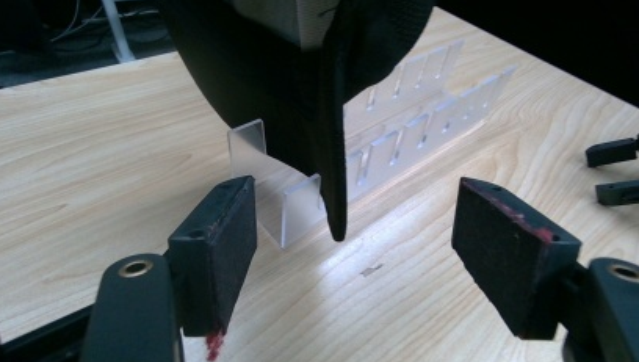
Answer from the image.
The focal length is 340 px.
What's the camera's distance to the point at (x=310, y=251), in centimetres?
25.1 centimetres.
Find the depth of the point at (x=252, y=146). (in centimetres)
25.1 centimetres.
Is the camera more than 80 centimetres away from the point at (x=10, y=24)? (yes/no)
Yes.
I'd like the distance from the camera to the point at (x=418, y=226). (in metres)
0.277 metres.
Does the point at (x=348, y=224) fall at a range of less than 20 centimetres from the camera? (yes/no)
No.
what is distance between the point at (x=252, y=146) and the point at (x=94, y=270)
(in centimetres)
13.3 centimetres.
